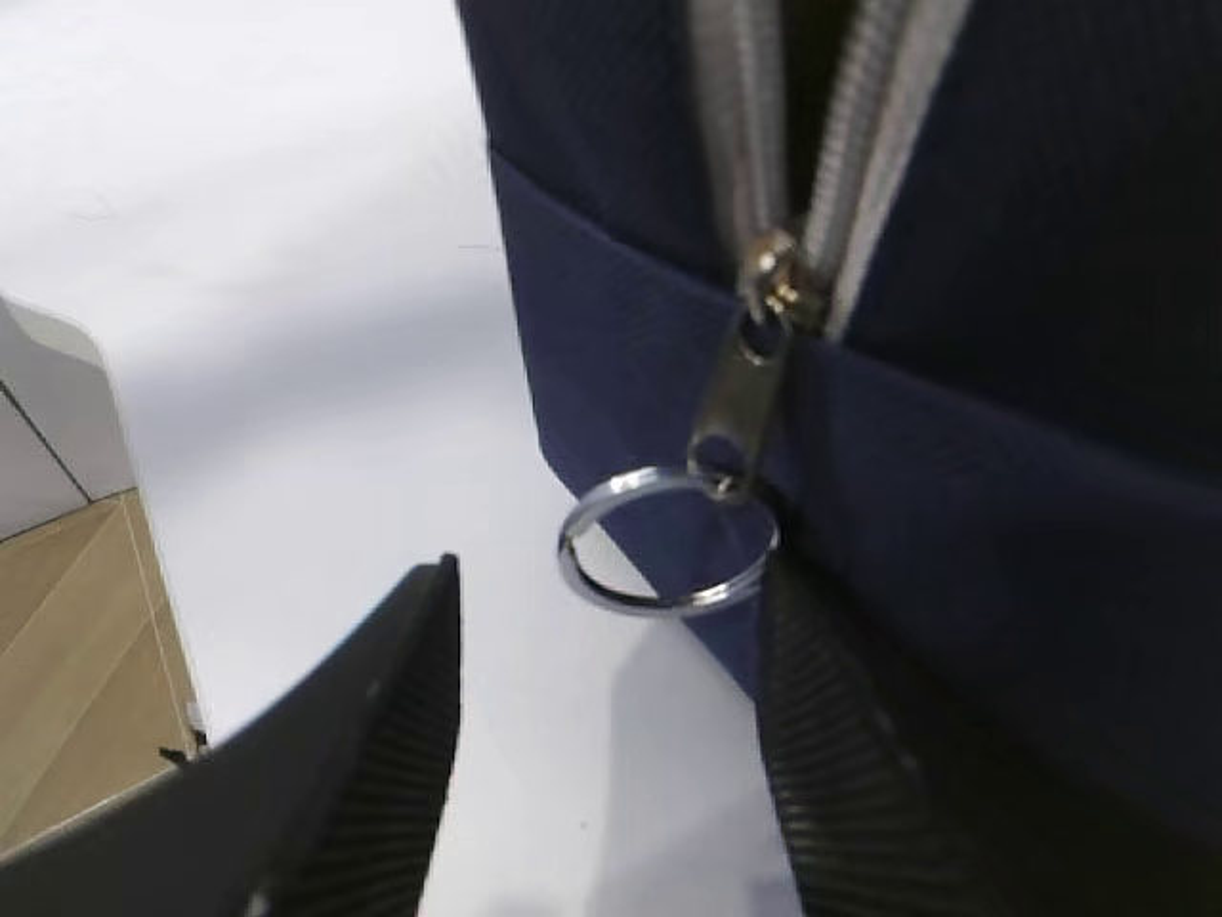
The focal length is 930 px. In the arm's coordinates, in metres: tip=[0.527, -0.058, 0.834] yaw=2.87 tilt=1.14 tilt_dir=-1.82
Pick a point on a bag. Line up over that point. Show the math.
Bag: pixel (944, 354)
Going straight down, the gripper lands at: (620, 783)
Error right in the picture ~ 0.033 m
Error up in the picture ~ -0.001 m
Picture right, in the arm's axes = (cos(yaw), sin(yaw)) = (cos(2.87), sin(2.87)) = (-0.963, 0.268)
Picture up, in the arm's axes = (-sin(yaw), cos(yaw)) = (-0.268, -0.963)
Move = error right * picture right + error up * picture up = 0.033 * (-0.963, 0.268) + (-0.001) * (-0.268, -0.963) = (-0.032, 0.010) m
Target = tip + move = (0.527, -0.058) + (-0.032, 0.010) = (0.495, -0.048) m
Distance to move = sqrt((-0.032)**2 + 0.010**2) = 0.034 m
Lined up before moving (within 0.02 m)? 0.034 >= 0.02, so no
